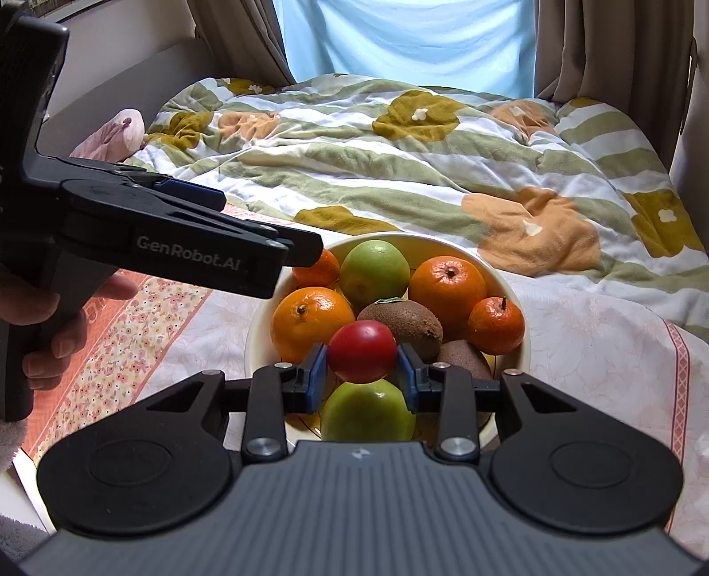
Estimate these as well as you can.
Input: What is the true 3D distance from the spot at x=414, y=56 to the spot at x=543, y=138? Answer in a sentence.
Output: The actual distance between the spot at x=414, y=56 and the spot at x=543, y=138 is close to 74.9 cm.
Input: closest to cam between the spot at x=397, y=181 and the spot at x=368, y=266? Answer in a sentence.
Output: Looking at the spot at x=397, y=181 and the spot at x=368, y=266, the camera sits closer to the spot at x=368, y=266.
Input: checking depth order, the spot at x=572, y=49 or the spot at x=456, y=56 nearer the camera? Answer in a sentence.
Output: Between the spot at x=572, y=49 and the spot at x=456, y=56, the one closer to the camera is the spot at x=572, y=49.
